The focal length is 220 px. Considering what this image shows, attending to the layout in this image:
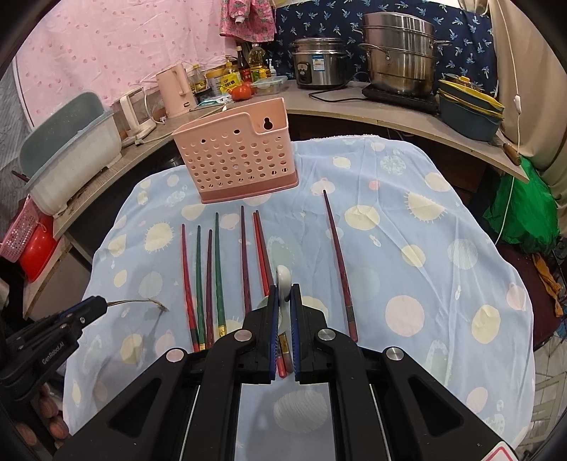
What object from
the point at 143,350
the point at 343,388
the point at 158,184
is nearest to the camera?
the point at 343,388

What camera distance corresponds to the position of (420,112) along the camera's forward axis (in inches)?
21.93

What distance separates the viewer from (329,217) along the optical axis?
1.011 ft

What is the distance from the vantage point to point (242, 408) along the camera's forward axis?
163 millimetres

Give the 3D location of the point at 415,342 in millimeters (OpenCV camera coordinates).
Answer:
(132, 105, 176)

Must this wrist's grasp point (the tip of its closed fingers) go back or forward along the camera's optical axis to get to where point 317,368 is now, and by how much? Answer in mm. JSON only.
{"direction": "back", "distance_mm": 63}

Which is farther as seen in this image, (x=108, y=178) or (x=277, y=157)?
(x=108, y=178)

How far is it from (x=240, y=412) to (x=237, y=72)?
122.0cm

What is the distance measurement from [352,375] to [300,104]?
2.600 feet

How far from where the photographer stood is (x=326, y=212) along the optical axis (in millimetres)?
317

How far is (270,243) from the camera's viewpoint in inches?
11.68

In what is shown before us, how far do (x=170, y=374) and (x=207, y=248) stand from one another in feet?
0.893

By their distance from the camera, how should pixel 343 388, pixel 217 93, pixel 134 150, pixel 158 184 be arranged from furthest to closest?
1. pixel 217 93
2. pixel 134 150
3. pixel 158 184
4. pixel 343 388

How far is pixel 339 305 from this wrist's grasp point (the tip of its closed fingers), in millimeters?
116

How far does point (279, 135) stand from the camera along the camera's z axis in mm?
305

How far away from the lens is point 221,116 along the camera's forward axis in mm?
324

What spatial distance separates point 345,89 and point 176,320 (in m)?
1.039

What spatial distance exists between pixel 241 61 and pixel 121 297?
1.238 meters

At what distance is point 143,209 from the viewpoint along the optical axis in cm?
42.1

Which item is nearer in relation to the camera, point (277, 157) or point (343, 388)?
point (343, 388)

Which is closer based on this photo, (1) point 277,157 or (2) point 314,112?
(1) point 277,157

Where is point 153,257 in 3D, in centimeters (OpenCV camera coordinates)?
(-21.7, 3.1, 31.7)

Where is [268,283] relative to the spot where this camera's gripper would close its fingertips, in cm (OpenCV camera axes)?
(-2.1, 1.6, 12.4)

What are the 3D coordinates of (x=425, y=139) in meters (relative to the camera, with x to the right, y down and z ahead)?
(0.428, -0.304, 0.522)

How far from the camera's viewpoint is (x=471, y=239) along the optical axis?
22.4 cm

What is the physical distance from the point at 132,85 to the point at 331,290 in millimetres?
1114

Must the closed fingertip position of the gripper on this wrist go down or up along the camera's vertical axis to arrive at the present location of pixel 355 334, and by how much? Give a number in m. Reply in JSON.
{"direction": "down", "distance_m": 0.059}
